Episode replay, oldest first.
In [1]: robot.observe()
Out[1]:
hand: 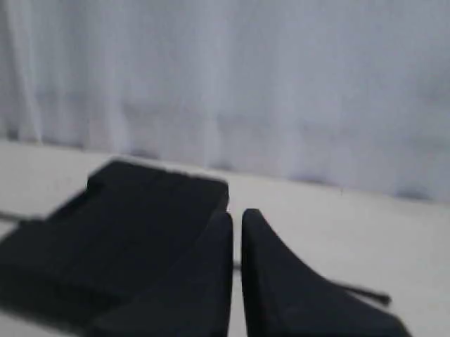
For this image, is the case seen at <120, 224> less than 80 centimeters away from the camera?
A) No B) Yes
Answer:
B) Yes
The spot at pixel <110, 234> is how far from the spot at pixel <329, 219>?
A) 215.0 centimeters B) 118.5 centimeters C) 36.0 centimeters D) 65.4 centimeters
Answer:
C) 36.0 centimeters
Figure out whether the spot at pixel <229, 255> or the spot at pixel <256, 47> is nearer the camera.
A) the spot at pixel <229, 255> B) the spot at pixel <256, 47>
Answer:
A) the spot at pixel <229, 255>
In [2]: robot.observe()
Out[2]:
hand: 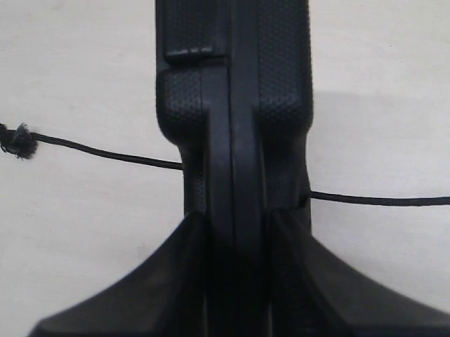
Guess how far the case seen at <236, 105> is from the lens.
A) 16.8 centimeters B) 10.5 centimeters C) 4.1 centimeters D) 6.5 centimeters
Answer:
B) 10.5 centimeters
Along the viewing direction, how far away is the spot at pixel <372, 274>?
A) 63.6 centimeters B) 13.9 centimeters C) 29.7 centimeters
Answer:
C) 29.7 centimeters
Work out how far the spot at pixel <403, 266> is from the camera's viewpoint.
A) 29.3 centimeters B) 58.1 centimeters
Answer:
A) 29.3 centimeters
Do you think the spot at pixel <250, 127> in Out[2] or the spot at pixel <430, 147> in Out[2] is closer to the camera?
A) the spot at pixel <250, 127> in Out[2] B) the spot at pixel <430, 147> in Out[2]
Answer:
A) the spot at pixel <250, 127> in Out[2]
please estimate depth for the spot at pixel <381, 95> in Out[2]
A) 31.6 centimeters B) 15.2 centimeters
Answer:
A) 31.6 centimeters
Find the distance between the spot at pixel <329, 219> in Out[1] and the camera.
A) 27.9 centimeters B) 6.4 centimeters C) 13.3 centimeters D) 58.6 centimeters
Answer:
D) 58.6 centimeters
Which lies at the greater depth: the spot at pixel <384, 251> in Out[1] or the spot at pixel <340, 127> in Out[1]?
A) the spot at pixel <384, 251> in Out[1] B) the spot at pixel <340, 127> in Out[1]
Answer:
B) the spot at pixel <340, 127> in Out[1]
